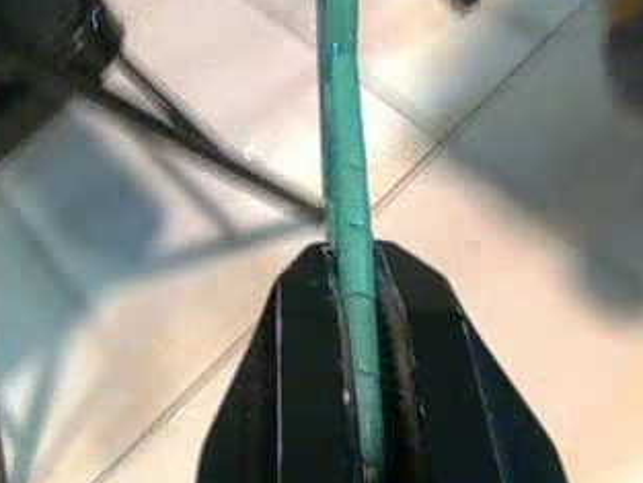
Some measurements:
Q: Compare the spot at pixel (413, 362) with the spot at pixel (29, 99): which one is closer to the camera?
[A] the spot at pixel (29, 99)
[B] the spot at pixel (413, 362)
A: B
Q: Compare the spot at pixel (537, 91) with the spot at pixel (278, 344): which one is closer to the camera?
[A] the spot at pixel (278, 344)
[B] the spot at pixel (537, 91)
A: A
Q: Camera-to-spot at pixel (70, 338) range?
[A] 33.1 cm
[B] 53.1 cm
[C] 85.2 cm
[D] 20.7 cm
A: C
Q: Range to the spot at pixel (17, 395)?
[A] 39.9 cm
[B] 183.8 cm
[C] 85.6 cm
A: C
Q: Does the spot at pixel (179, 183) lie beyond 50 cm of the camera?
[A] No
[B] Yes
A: B
